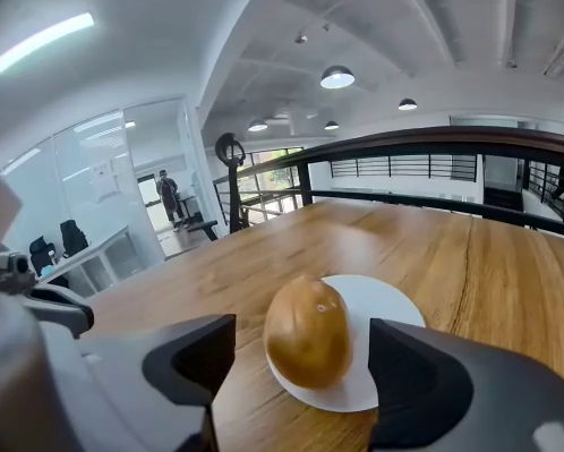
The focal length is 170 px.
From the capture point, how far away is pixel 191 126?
2341 mm

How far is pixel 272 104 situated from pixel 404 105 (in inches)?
154.51

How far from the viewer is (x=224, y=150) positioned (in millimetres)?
889

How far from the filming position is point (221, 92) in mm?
3799

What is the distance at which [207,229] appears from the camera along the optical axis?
133.8cm

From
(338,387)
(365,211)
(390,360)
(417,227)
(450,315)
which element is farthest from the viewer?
(365,211)

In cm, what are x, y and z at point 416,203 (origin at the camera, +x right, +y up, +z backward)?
(45.2, 8.3, -47.6)

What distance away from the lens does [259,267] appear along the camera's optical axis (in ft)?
1.00

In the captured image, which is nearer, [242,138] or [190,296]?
[190,296]

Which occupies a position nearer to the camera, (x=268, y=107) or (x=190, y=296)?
(x=190, y=296)

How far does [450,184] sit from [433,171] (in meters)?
0.67

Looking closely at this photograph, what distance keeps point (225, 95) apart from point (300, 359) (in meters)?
5.58

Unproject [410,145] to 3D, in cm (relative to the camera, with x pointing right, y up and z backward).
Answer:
(40.5, 26.7, -43.4)

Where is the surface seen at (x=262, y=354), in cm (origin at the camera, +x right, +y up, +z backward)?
(-2.3, -12.7, -14.6)

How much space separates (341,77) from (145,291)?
3.05 metres

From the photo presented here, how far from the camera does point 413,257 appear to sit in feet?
0.72

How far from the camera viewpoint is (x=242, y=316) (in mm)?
199

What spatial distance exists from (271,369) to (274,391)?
21mm

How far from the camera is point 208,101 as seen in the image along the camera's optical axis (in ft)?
7.19

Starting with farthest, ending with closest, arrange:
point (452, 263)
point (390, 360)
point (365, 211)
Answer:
point (365, 211), point (452, 263), point (390, 360)

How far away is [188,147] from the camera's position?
2.59m

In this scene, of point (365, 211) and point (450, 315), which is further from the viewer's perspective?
point (365, 211)

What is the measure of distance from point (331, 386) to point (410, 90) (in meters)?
6.34
